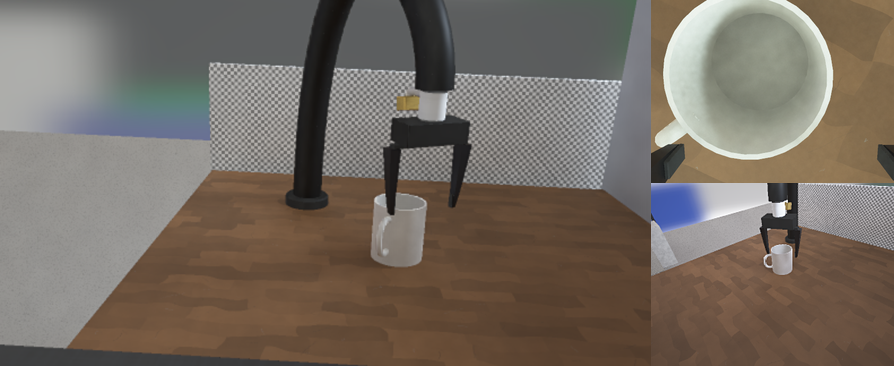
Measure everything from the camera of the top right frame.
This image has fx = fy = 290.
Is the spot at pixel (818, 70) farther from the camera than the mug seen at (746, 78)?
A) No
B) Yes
A
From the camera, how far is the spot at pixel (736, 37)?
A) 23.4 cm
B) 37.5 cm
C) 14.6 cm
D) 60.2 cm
A
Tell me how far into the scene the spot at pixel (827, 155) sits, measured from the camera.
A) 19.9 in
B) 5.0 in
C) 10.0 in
C
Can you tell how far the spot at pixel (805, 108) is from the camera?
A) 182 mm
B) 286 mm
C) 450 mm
A
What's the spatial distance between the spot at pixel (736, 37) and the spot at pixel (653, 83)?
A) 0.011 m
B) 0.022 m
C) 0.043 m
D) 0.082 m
D
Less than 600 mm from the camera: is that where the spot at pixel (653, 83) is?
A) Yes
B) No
A
